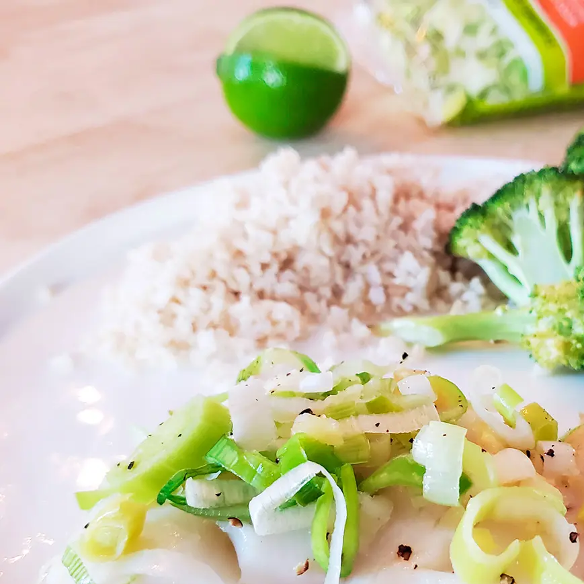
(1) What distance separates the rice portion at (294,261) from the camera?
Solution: 31 cm.
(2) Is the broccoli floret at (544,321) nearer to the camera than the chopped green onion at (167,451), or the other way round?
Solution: The chopped green onion.
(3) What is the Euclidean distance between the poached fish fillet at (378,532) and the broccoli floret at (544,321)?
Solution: 9 cm.
